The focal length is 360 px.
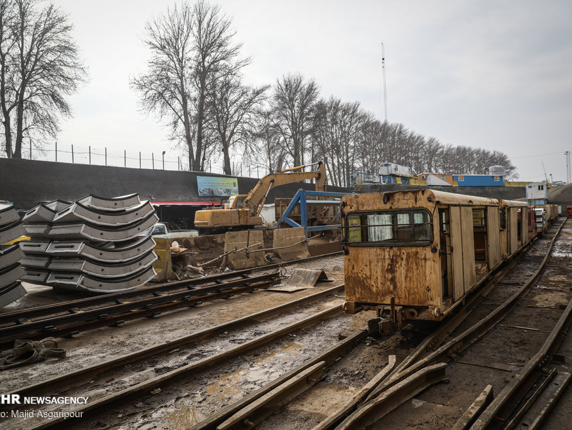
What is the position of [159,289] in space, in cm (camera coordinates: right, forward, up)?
(-353, 1023, -209)

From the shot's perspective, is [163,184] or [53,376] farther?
[163,184]

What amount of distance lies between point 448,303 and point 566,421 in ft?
7.41

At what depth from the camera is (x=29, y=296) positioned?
10420 millimetres

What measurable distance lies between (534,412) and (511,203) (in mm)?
10301

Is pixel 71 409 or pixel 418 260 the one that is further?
pixel 418 260

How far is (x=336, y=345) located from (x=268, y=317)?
8.21ft

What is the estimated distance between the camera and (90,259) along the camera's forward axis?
951 centimetres

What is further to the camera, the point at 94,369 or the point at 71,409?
the point at 94,369

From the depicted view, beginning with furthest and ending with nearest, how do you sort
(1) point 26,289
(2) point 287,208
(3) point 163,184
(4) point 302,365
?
1. (3) point 163,184
2. (2) point 287,208
3. (1) point 26,289
4. (4) point 302,365

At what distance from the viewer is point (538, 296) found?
9.01 meters

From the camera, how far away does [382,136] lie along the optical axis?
6071cm

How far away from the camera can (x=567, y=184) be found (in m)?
65.5

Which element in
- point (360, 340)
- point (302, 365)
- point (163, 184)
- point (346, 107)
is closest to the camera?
point (302, 365)

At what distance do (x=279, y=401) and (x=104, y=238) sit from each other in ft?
24.4

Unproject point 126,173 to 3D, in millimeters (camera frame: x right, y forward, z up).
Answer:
(-11902, 27249, 3126)

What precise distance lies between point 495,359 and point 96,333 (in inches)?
277

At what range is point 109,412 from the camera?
4197 millimetres

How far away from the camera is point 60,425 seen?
12.6 ft

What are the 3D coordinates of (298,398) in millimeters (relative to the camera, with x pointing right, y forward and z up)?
(159, 4429, -2228)

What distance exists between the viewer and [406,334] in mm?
6198

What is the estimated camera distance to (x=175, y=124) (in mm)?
33010

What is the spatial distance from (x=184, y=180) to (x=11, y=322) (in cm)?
2400
